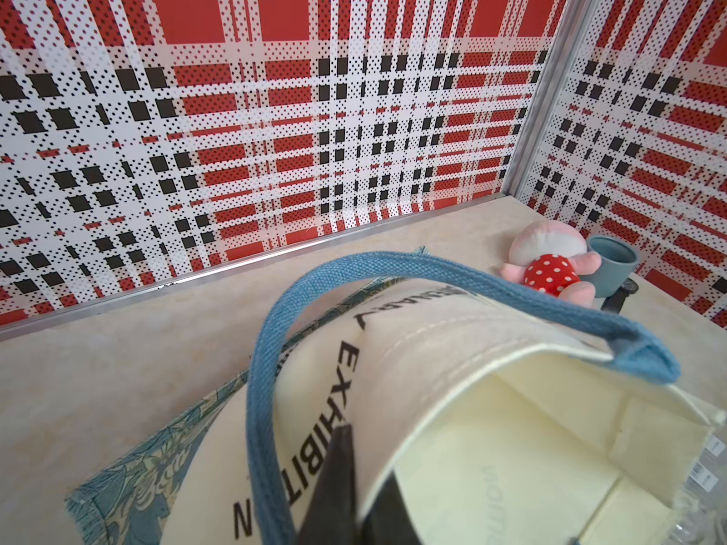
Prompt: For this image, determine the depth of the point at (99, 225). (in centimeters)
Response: 44.3 centimeters

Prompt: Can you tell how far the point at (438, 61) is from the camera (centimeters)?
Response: 53.9 centimeters

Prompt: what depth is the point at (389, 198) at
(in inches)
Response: 26.9 inches

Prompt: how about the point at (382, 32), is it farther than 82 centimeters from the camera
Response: nope

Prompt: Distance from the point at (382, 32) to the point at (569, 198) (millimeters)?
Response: 544 millimeters

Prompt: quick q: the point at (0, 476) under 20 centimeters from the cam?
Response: nope

